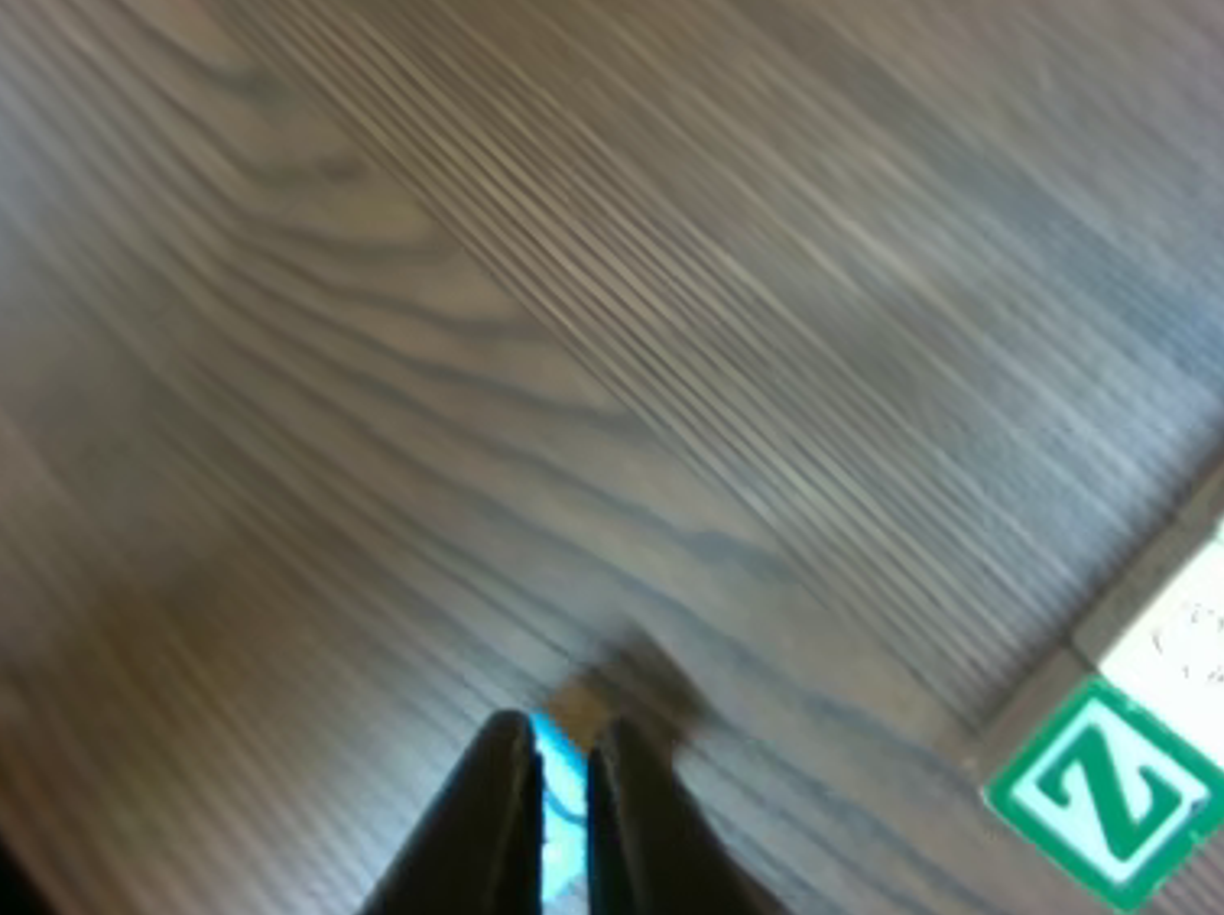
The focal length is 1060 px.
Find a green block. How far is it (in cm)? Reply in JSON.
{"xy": [1111, 793], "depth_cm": 17.6}
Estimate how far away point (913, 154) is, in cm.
22.0
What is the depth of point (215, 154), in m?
0.276
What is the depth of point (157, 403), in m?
0.278
